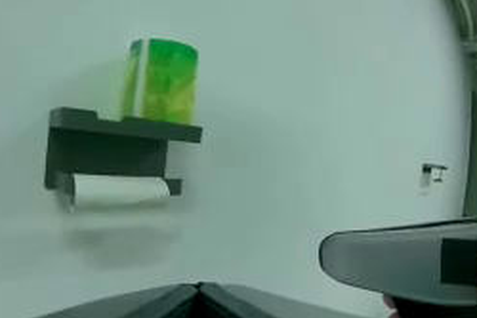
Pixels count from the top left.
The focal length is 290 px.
Q: the green-wrapped toilet paper roll at pixel (159, 75), width
No need to be exact.
A: 8 cm.
Q: What's the distance from my viewpoint to the grey wall holder at pixel (82, 141)? No need to be exact.
A: 36 cm.
Q: Please give distance of the green-wrapped toilet paper roll at pixel (159, 75) from the grey wall holder at pixel (82, 141). No need to be exact.
A: 14 cm.
Q: Can you tell how far the green-wrapped toilet paper roll at pixel (159, 75) is from the camera? No need to be exact.
A: 32 cm.
